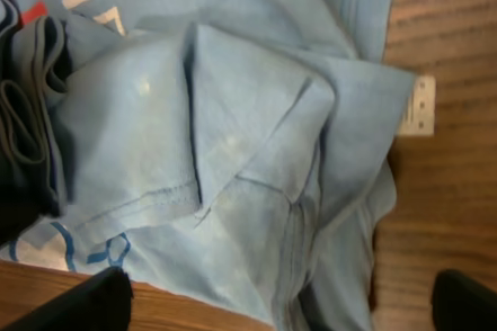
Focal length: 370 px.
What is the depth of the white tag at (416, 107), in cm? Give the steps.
Physical size: about 2.6 cm
Edge pixels: (416, 136), (418, 77)
Apparent size = sqrt((418 - 416)^2 + (136 - 77)^2) = 59 px
Depth = focal length * physical size / apparent size = 370 * 2.6 / 59 = 16.3 cm
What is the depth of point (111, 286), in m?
0.084
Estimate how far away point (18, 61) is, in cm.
20.3
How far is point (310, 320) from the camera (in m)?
0.172
